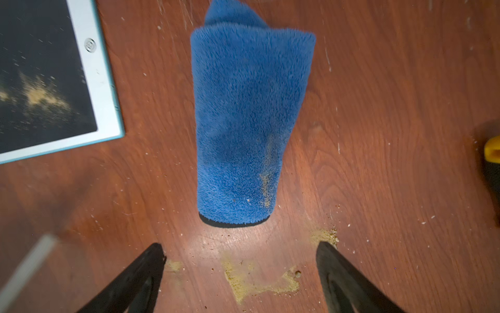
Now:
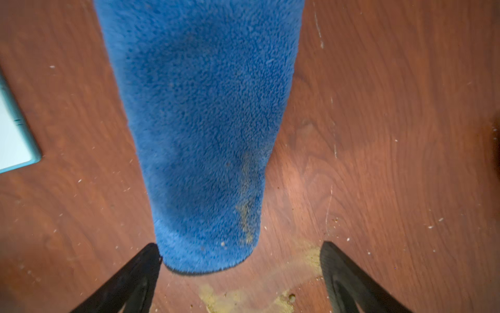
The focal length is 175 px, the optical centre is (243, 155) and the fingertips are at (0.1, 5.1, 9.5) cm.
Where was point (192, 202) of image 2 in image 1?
[232, 163]
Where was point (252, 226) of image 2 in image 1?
[270, 194]
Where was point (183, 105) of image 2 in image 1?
[236, 98]
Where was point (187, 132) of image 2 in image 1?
[236, 114]
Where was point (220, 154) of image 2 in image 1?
[254, 131]
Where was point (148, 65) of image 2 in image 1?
[218, 73]
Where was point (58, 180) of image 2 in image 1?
[132, 152]
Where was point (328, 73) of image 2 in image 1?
[334, 89]
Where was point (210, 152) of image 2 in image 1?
[248, 129]
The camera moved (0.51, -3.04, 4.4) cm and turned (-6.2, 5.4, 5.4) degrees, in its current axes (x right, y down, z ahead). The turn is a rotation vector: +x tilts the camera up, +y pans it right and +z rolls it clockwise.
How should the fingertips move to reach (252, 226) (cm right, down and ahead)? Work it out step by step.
In image 1: (270, 194)
Lens distortion: small
Corrected for the turn = (270, 194) rotated by (6.2, -5.4, -5.4) degrees = (256, 172)
Shift in y = 172 − 226 = -54 px
Pixels from centre = 172 − 155 = 17 px
Depth = (focal length × move down − pixels from centre × move ahead) / shift = (175 × (-3.04) − 17 × 4.4) / (-54) = (-532 − 74.8) / (-54) = -606.8 / (-54) = 11.2 cm
Right of the camera ≈ 0.6 cm
Down from the camera ≈ 4.3 cm
From the fingertips = (right, down, depth) − fingertips = (0.6, 4.3, 11.2) − (0.1, 5.1, 9.5) = (0.5, -0.8, 1.7) cm
If I closed now, would that point be between the fingertips? no
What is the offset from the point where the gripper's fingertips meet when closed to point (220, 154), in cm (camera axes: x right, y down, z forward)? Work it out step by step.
In image 1: (254, 131)
Lens distortion: small, but non-square pixels can throw off triangulation
Depth by eye ≈ 10.0 cm
Right of the camera = (x − centre x) × depth / focal length = (220 − 243) × 10.0 / 175 = -1.3 cm
Down from the camera = (y − centre y) × depth / focal length = (154 − 155) × 10.0 / 175 = -0.1 cm
From the fingertips = (right, down, depth) − fingertips = (-1.3, -0.1, 10.0) − (0.1, 5.1, 9.5) = (-1.4, -5.2, 0.5) cm
If I closed now, would that point be between the fingertips? no
